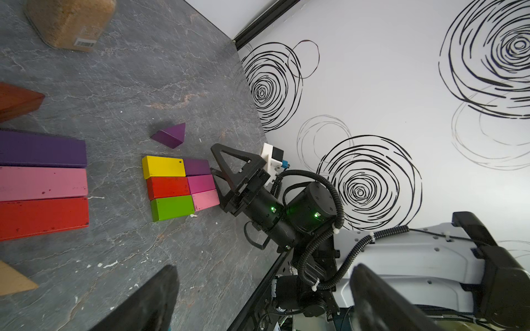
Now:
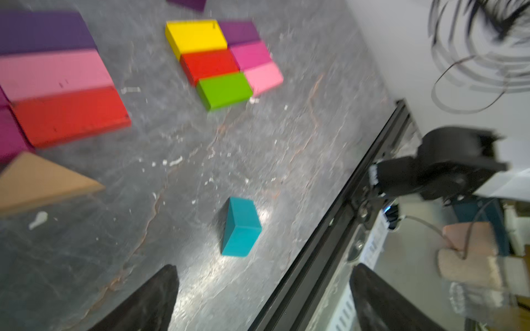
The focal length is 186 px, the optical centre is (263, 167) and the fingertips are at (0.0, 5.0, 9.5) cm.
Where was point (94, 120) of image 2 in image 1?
[56, 224]
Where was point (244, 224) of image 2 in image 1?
out of view
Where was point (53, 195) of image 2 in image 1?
out of view
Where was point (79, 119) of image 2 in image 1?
[43, 222]
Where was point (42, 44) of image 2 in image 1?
[45, 160]
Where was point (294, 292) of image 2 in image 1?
out of view
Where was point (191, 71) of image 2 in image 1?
[153, 190]
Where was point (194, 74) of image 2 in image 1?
[155, 193]
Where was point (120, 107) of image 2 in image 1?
[84, 215]
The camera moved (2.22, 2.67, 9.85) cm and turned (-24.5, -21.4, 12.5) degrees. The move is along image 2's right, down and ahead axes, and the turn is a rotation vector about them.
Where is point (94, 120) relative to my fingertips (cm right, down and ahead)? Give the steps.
In image 1: (56, 224)
Lens distortion: small
Without the rotation = (56, 224) rotated by (24.5, 21.4, -12.5) degrees = (180, 163)
Parallax in x = 180 - 94 = 86 px
Pixels from centre = 180 - 263 = -83 px
Depth = (focal length · move right - pixels from centre · move ahead) / parallax = (186 · 2.22 - (-83) · 9.85) / 86 = (412.92 - (-817.55)) / 86 = 1230.47 / 86 = 14.3 cm
Right of the camera ≈ -13.0 cm
Down from the camera ≈ -3.4 cm
Offset = (right, down, depth) - fingertips = (-13.0, -3.4, 14.3) - (0.0, 5.0, 9.5) = (-13.0, -8.4, 4.8) cm
Between the fingers? no
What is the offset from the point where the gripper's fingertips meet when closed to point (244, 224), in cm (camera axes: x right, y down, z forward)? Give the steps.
In image 1: out of view, so can't triangulate
Depth ≈ 18.1 cm
Right of the camera ≈ -1.8 cm
Down from the camera ≈ 5.2 cm
Offset = (right, down, depth) - fingertips = (-1.8, 5.2, 18.1) - (0.0, 5.0, 9.5) = (-1.8, 0.2, 8.6) cm
Between the fingers? no
